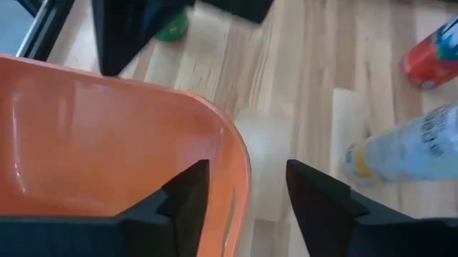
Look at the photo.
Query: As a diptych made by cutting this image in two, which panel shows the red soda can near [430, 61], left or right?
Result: Right.
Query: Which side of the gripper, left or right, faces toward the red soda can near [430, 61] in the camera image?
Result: Right.
